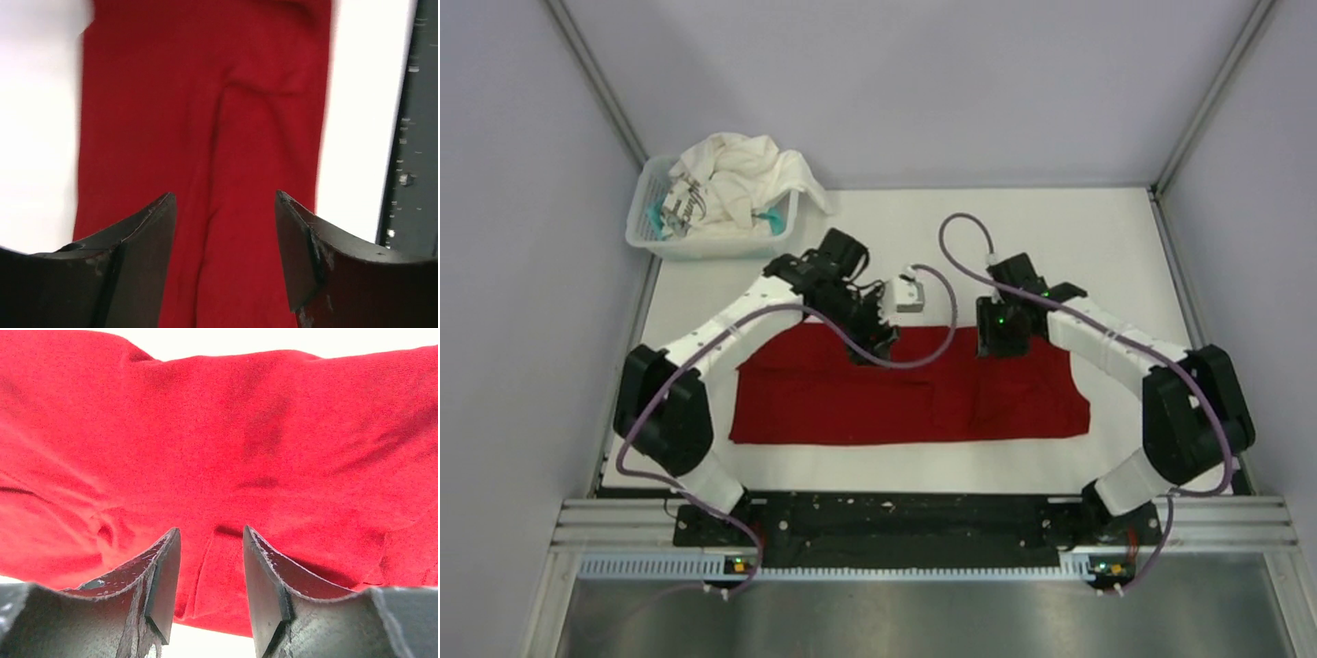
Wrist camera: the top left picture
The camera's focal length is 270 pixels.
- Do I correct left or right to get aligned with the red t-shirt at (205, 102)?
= left
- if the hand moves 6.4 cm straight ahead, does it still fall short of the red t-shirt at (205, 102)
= yep
